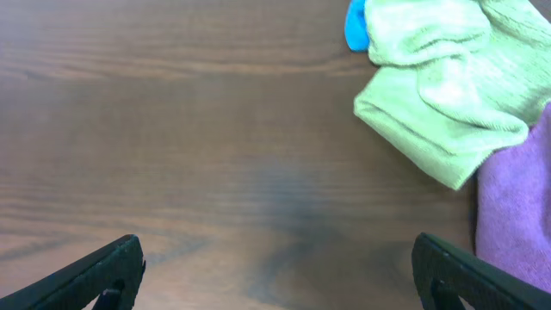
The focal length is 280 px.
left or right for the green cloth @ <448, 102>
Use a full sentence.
The green cloth @ <448, 102> lies to the gripper's right.
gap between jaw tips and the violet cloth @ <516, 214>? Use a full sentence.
The distance separating the violet cloth @ <516, 214> from the fingertips is 19.5 cm.
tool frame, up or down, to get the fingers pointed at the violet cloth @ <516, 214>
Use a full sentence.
In the gripper's own frame, pointing straight at the violet cloth @ <516, 214> requires the gripper to move down.
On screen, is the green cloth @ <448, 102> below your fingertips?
No.
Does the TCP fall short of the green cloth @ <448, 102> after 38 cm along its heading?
no
